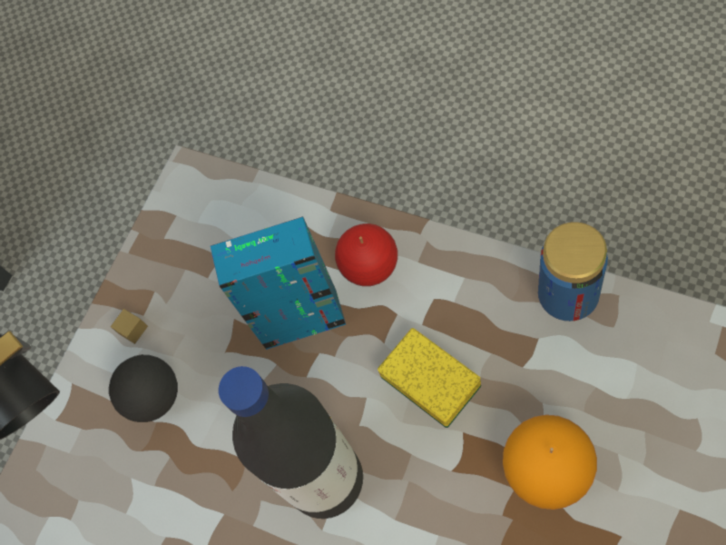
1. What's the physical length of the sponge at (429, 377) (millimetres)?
87
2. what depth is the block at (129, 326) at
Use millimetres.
948
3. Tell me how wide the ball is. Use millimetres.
64
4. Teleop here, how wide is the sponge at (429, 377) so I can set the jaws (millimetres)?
57
